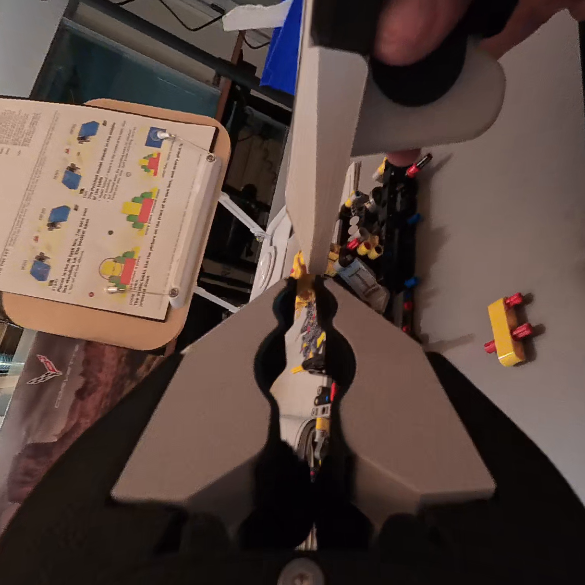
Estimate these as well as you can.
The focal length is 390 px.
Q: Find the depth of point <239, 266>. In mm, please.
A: ~2267 mm
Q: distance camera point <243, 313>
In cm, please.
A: ~11.0 cm
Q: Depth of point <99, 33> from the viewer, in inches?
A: ~163.5 in
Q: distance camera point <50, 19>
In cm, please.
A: ~397.8 cm
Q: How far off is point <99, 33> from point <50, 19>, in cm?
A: ~41.1 cm
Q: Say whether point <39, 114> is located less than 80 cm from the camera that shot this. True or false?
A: true
